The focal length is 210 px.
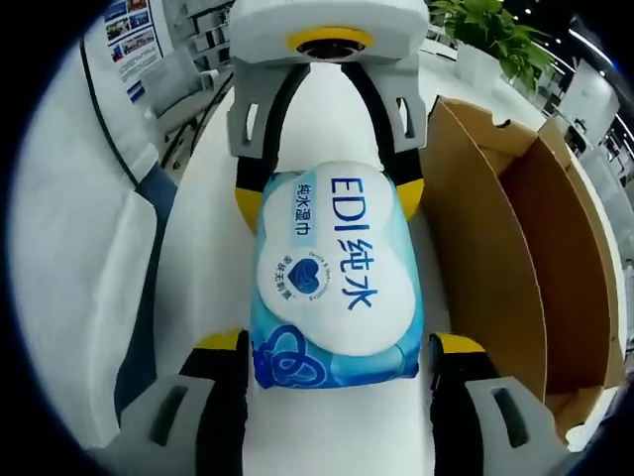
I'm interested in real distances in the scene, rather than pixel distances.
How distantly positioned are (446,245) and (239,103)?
0.170m

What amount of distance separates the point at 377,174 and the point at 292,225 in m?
0.060

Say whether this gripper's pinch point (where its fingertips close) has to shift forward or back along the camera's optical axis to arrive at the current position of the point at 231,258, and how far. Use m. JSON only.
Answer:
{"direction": "forward", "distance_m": 0.034}

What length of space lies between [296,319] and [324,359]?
0.068 ft

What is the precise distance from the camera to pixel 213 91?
3.761 feet

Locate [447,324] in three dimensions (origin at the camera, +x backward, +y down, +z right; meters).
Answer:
(-0.136, 0.066, 0.092)

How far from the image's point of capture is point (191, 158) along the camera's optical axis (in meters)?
0.222

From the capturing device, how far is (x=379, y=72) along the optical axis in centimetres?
8.4

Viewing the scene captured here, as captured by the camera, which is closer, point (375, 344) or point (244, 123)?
point (375, 344)

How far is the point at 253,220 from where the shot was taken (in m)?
0.139

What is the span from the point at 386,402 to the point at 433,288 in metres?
0.096

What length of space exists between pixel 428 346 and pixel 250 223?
6.32 inches

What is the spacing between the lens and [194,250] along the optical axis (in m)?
0.165

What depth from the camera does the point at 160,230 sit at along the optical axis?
173mm

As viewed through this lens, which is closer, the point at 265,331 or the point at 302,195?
the point at 265,331

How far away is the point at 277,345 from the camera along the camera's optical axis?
0.081m

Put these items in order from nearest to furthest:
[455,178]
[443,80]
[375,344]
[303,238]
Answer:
[375,344], [303,238], [455,178], [443,80]

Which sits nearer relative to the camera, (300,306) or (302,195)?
(300,306)

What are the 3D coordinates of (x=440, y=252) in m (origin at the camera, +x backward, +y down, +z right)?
(-0.154, 0.009, 0.090)

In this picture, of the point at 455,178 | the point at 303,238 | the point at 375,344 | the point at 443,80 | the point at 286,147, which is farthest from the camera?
the point at 443,80

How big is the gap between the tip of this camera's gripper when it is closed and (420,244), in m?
0.092

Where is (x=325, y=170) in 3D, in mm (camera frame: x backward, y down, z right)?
(-119, -42, -3)

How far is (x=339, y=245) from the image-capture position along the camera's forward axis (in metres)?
0.095

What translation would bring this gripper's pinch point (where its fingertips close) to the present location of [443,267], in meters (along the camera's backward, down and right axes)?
(-0.023, -0.034, 0.079)

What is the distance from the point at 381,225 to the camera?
0.330 feet

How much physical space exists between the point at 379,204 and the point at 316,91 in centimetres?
29.7

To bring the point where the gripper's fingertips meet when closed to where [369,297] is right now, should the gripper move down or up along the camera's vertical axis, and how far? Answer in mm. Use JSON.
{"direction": "up", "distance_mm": 32}
